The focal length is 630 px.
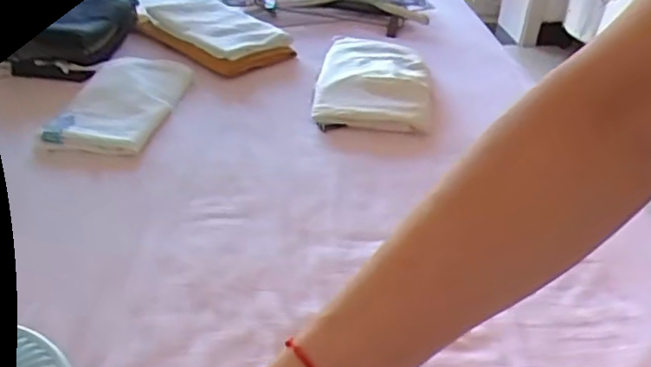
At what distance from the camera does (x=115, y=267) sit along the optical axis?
0.636 metres

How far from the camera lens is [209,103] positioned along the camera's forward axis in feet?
3.016

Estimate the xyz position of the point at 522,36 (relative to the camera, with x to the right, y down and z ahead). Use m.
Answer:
(0.799, -0.595, 2.537)

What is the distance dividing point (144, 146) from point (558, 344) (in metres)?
0.549

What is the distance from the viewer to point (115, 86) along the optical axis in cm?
92.5

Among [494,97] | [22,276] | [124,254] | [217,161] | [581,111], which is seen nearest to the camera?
[581,111]

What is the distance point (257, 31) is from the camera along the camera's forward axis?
3.528ft

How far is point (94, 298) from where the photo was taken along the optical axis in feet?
1.940

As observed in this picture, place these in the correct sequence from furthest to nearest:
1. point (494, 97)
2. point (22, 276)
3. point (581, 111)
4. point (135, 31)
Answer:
point (135, 31), point (494, 97), point (22, 276), point (581, 111)

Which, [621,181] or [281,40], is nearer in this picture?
[621,181]

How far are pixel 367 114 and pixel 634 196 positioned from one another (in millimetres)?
605

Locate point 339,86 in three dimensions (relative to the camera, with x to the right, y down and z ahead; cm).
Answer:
(2.1, -14.3, 92.8)

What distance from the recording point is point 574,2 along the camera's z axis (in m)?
2.114

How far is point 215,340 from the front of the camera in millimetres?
571

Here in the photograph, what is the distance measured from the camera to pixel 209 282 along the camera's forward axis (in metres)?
0.631

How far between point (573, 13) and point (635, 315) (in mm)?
1744

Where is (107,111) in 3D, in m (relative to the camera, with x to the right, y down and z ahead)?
(-0.304, -0.101, 0.873)

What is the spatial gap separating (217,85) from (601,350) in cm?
66.1

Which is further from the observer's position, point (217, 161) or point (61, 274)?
point (217, 161)

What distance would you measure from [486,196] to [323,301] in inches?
13.77

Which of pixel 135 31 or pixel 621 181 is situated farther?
pixel 135 31

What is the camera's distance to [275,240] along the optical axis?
27.30 inches

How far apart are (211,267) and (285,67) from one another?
501 millimetres
